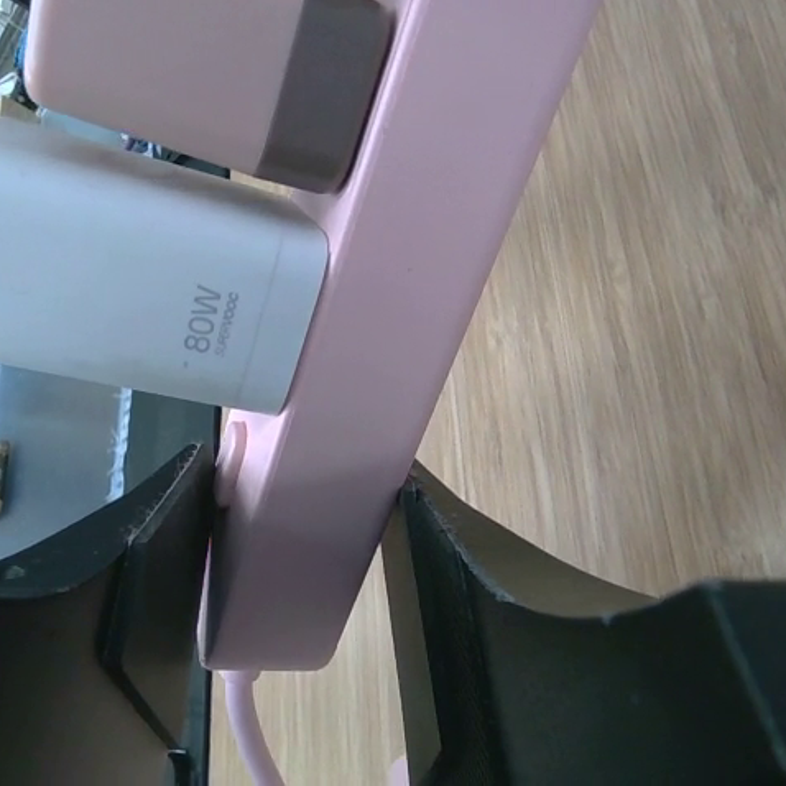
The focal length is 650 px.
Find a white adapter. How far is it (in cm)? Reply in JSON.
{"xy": [76, 258], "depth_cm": 8.6}
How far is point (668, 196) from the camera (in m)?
0.212
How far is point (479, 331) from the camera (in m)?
0.258
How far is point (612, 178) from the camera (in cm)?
22.9
